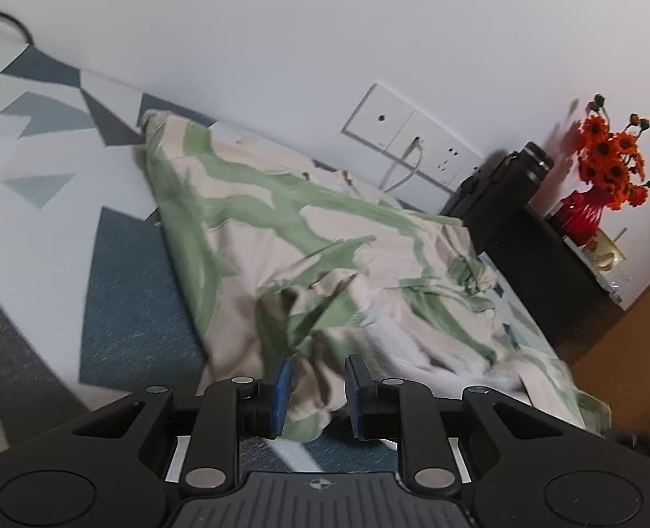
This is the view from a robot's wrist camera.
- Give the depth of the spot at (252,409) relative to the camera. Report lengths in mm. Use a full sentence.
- The z-distance from the camera to the spot at (252,409) is 93 mm.
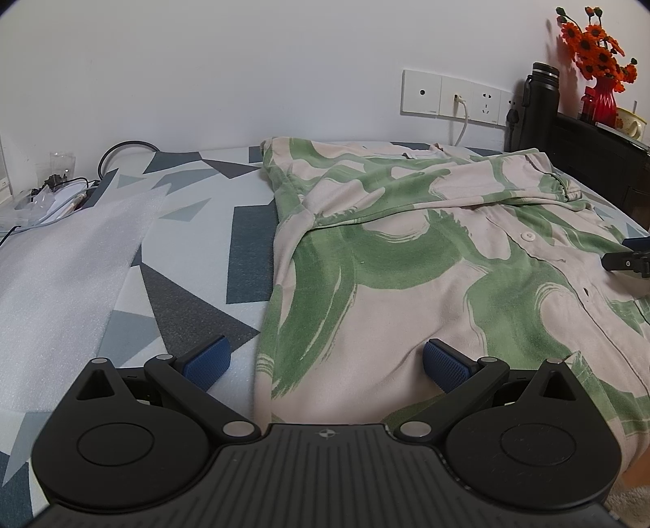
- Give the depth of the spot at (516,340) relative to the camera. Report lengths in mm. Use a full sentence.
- The z-distance from the camera to the spot at (516,340) is 149 mm.
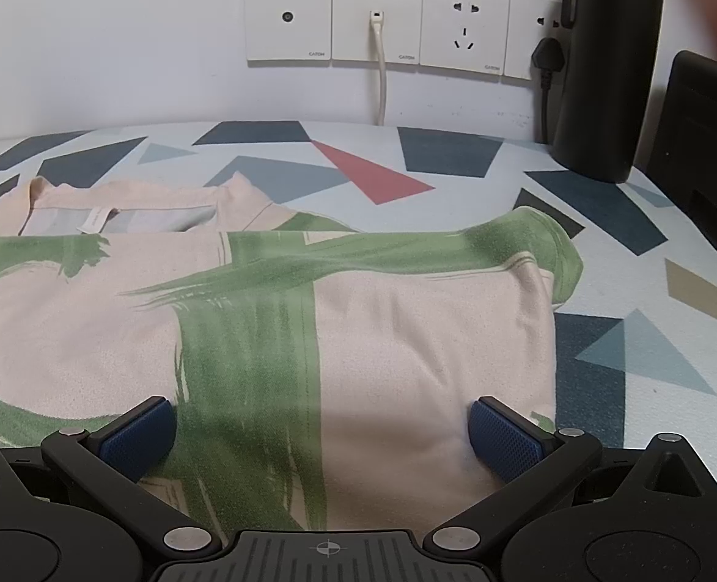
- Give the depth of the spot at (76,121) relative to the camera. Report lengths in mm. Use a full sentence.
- The z-distance from the camera to the spot at (76,121) is 453 mm.
